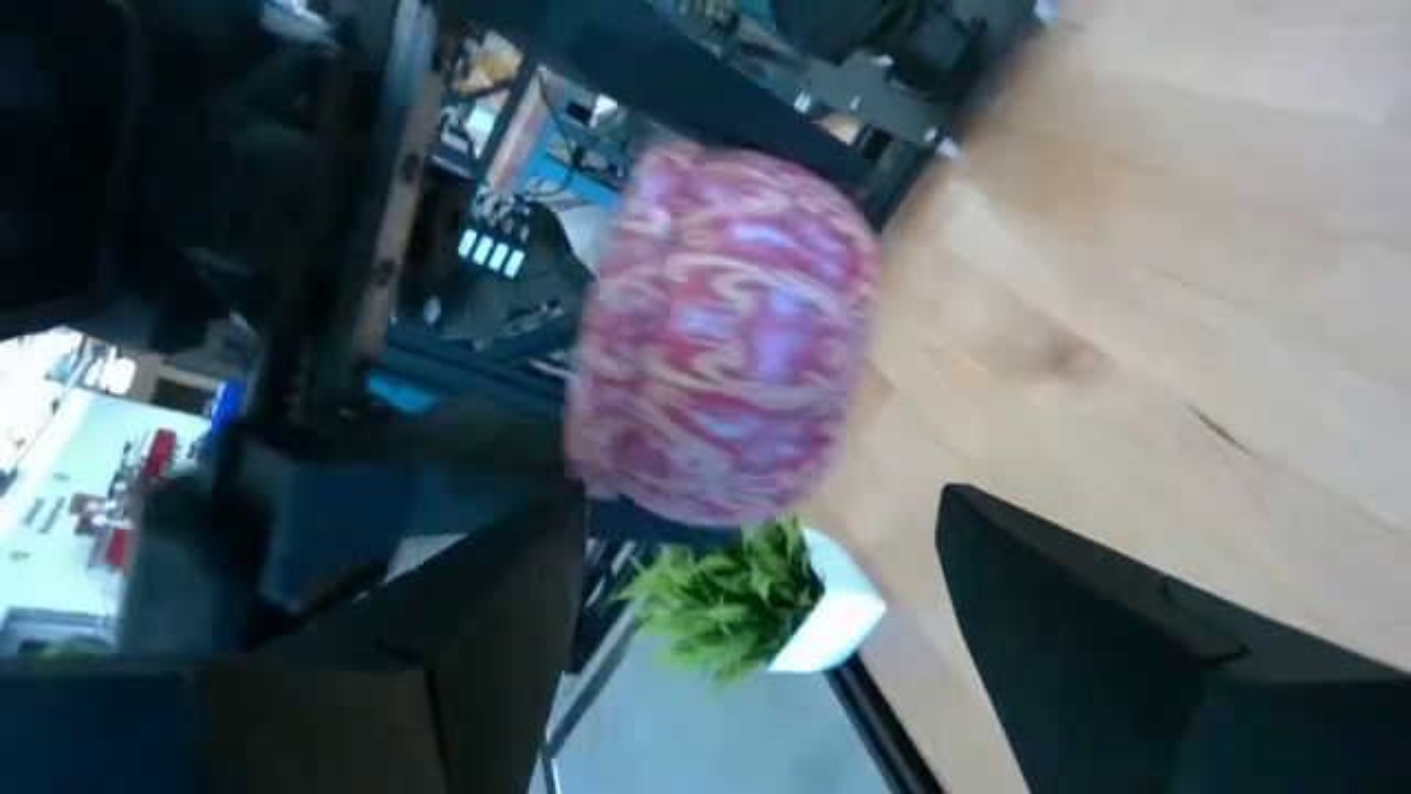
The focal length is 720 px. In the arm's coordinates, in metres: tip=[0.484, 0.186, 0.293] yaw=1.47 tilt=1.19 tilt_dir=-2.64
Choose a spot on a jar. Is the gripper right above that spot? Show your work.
Jar: pixel (717, 331)
Where the gripper would land: (1402, 682)
Offset right in the picture ≈ 0.007 m, after correcting for the viewing angle (in raw pixels, the point is left of the landing spot)
Offset up in the picture ≈ 0.024 m
Picture right, in the arm's axes = (cos(yaw), sin(yaw)) = (cos(1.47), sin(1.47)) = (0.101, 0.995)
Picture up, in the arm's axes = (-sin(yaw), cos(yaw)) = (-0.995, 0.101)
Move = offset right · picture right + offset up · picture up = 0.007 · (0.101, 0.995) + 0.024 · (-0.995, 0.101) = (-0.023, 0.009) m
Target = tip + move = (0.484, 0.186) + (-0.023, 0.009) = (0.461, 0.195) m
Length of the move = √((-0.023)² + 0.009²) = 0.025 m
Lined up (within 0.02 m)? 0.025 ≥ 0.02, so no
